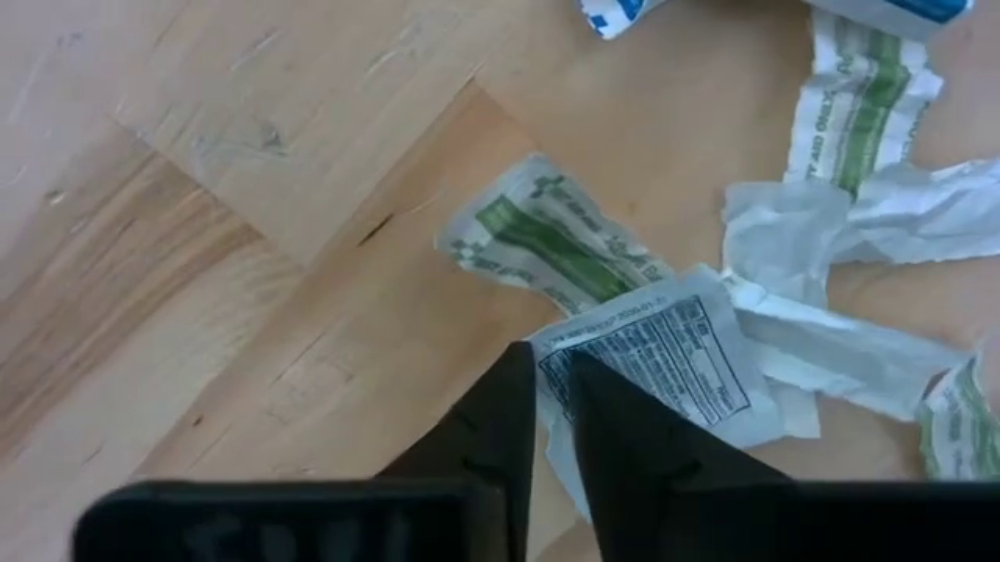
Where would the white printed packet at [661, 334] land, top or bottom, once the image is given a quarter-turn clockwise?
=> bottom
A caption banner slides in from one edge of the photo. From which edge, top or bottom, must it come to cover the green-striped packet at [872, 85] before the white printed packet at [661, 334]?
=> top
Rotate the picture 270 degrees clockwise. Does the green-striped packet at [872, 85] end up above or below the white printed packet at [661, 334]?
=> above
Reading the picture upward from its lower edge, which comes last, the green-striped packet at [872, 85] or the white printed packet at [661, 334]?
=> the green-striped packet
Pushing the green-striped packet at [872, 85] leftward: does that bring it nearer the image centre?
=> yes
